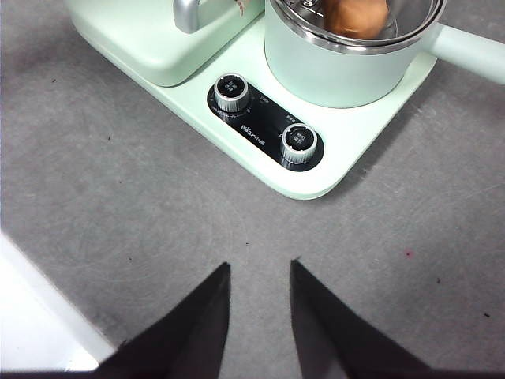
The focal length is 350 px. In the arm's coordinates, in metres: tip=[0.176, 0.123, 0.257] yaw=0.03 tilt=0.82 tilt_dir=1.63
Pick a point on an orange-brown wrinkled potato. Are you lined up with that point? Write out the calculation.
Orange-brown wrinkled potato: pixel (353, 19)
Going straight down, the gripper lands at: (264, 327)
Error right in the image ≈ 0.077 m
Error up in the image ≈ 0.241 m
Image right, in the arm's axes = (cos(yaw), sin(yaw)) = (cos(0.03), sin(0.03)) = (1.000, 0.030)
Image up, in the arm's axes = (-sin(yaw), cos(yaw)) = (-0.030, 1.000)
Move = error right × image right + error up × image up = 0.077 × (1.000, 0.030) + 0.241 × (-0.030, 1.000) = (0.070, 0.243) m
New position = tip + move = (0.176, 0.123) + (0.070, 0.243) = (0.246, 0.366) m
Length of the move = √(0.070² + 0.243²) = 0.253 m
Lined up (within 0.02 m)? 0.253 ≥ 0.02, so no
